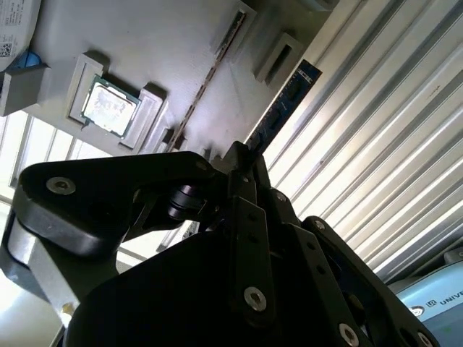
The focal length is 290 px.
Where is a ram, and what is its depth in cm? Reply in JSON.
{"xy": [283, 105], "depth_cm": 13.4}
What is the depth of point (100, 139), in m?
0.242
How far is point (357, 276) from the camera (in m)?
0.095
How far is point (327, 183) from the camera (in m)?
0.267
